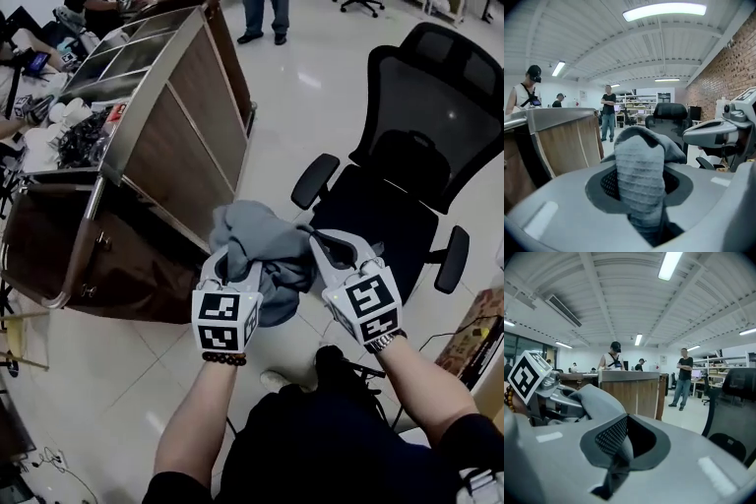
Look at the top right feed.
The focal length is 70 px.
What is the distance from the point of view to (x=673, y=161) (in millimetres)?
87

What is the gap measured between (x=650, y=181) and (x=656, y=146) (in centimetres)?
4.3

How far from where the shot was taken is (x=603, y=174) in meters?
0.07

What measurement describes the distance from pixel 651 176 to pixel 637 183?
1.9 cm

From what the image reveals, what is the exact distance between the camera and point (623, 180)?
80 millimetres

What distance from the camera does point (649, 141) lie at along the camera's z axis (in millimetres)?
92

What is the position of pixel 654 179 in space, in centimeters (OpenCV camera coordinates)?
(2.7, 6.4, 7.4)

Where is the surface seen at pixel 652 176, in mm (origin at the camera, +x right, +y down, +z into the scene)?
(25, 60, 75)

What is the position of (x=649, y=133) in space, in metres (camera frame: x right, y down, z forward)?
(0.025, 0.009, 0.093)

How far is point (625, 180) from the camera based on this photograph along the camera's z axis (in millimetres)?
80

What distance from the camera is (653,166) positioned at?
0.253 feet

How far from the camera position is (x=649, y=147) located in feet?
0.29

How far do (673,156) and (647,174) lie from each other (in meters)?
0.04

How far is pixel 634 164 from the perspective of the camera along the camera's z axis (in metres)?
0.08

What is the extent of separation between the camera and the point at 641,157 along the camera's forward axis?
0.270 ft

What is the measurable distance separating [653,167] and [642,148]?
0.086ft
